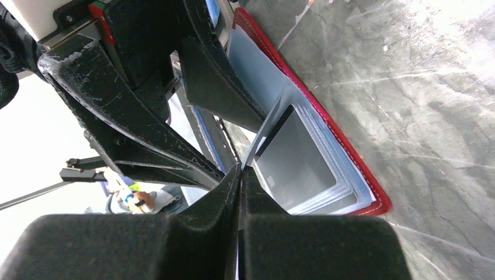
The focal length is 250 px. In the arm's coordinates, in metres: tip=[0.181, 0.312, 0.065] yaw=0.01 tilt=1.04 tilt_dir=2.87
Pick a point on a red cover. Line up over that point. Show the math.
Red cover: at (380, 206)
Going straight down, the gripper lands at: (299, 146)
Error right in the image ≈ 0.058 m
Error up in the image ≈ -0.006 m
Image right, in the arm's axes = (cos(yaw), sin(yaw)) = (cos(0.01), sin(0.01)) = (1.000, 0.010)
Image up, in the arm's axes = (-sin(yaw), cos(yaw)) = (-0.010, 1.000)
Move = error right × image right + error up × image up = 0.058 × (1.000, 0.010) + (-0.006) × (-0.010, 1.000) = (0.058, -0.005) m
Goal = tip + move = (0.181, 0.312) + (0.058, -0.005) = (0.239, 0.307) m
Length of the move = √(0.058² + (-0.005)²) = 0.058 m
Lined up before the move (within 0.02 m)? 0.058 ≥ 0.02, so no
